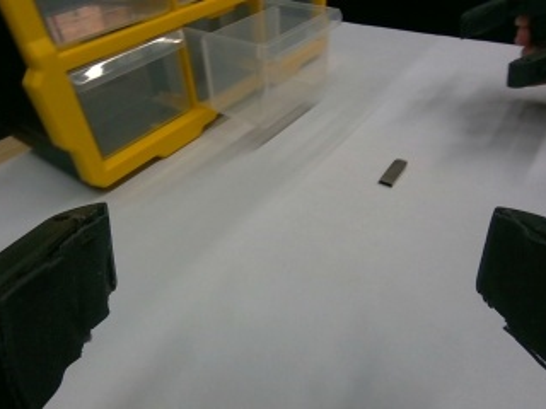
point (x=302, y=305) depth value (cm): 24
point (x=277, y=41) z distance from camera (cm): 30
Euclidean point (x=84, y=161)–point (x=277, y=41) (cm): 19
point (x=23, y=137) rearward offset from point (x=84, y=161) (cm): 6
distance between point (x=343, y=67) and point (x=23, y=137) (cm): 39
